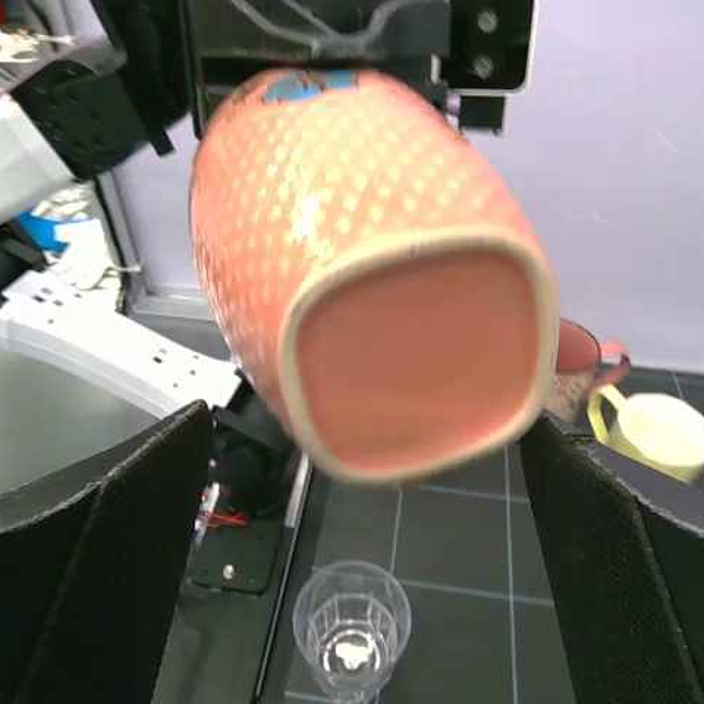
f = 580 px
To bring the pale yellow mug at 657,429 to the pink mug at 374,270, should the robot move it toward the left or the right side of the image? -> left
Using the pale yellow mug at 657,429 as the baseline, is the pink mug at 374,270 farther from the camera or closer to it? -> closer
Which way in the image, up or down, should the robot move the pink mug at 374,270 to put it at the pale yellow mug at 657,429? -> down
